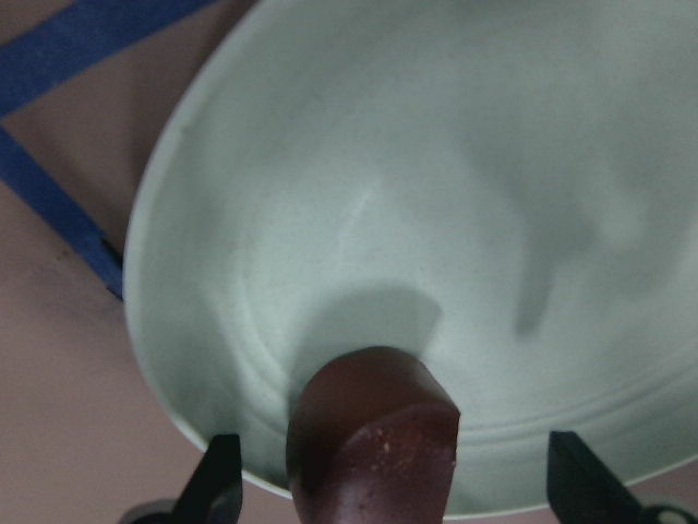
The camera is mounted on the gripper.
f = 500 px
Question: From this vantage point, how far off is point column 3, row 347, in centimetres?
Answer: 14.4 centimetres

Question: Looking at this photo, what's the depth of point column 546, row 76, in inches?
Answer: 4.1 inches

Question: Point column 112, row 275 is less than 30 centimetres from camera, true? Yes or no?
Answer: Yes

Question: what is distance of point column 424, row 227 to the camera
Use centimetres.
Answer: 12.8 centimetres

